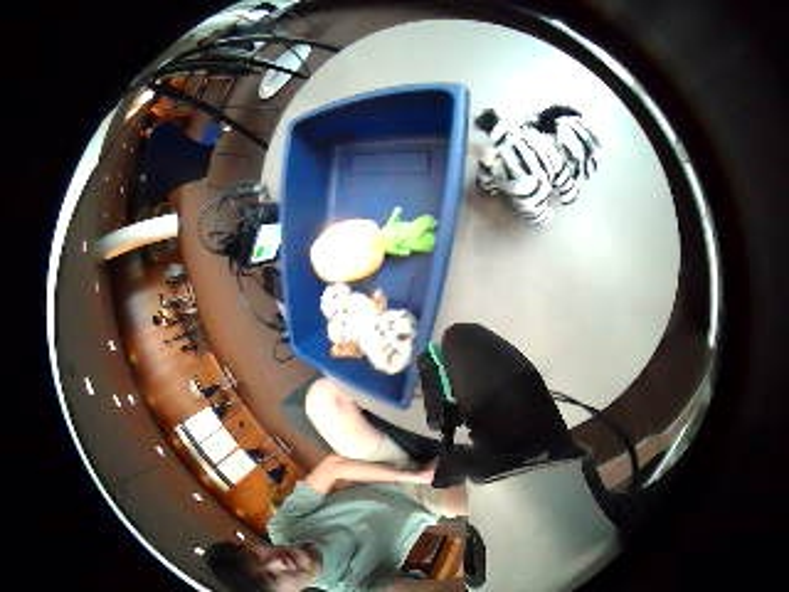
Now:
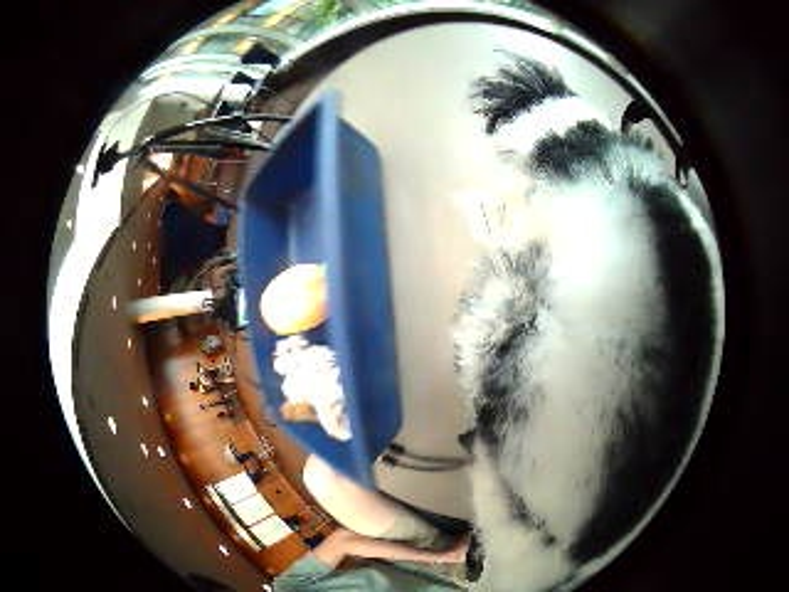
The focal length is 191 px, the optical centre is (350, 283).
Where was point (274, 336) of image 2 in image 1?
[321, 282]
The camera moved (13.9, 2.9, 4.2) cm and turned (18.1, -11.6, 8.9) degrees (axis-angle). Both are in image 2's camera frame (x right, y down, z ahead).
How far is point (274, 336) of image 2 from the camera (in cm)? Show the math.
Same point in image 1: (321, 282)
Lens distortion: small
With the camera's turn undone = (321, 282) rotated by (-18.1, 11.6, -8.9) degrees = (365, 346)
Parallax in x = 365 - 274 = 91 px
Pixels from centre = 365 - 350 = 15 px
Depth = (focal length * move right - pixels from centre * move ahead) / parallax = (191 * 13.9 - 15 * 4.2) / 91 = (2654.9 - 63) / 91 = 2591.9 / 91 = 28.5 cm
